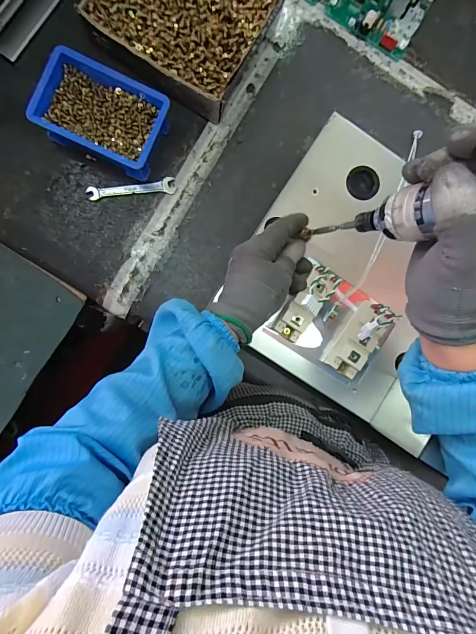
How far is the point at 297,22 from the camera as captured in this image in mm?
517

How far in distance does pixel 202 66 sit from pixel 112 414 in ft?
1.507

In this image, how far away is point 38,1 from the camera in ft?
1.542

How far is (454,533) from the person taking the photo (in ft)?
0.683

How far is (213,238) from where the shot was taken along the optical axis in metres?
0.499

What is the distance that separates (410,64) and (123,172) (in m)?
0.452

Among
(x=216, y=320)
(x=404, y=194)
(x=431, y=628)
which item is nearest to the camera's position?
(x=431, y=628)

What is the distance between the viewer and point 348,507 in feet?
0.659

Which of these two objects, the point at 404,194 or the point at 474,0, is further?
the point at 474,0

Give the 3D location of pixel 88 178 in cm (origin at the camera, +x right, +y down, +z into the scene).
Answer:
(-20.6, -19.1, 48.8)

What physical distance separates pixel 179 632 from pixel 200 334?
0.712 ft

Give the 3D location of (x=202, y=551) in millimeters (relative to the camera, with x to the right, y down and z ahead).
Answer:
(-17, 111, 168)

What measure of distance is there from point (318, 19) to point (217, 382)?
1.796 feet

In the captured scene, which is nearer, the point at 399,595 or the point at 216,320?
the point at 399,595

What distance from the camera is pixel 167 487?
0.198 metres

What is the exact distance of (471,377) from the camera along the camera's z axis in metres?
0.266

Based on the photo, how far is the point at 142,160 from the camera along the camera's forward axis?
44.5 cm

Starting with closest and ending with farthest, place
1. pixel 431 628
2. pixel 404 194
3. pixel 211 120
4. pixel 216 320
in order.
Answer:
pixel 431 628
pixel 404 194
pixel 216 320
pixel 211 120

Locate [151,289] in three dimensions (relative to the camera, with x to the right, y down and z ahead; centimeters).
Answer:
(-11.9, -3.8, 48.8)

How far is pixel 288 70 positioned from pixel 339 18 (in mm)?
109

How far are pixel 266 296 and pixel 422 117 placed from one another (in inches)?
15.50

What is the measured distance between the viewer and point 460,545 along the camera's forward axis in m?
0.202

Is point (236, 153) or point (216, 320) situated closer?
point (216, 320)
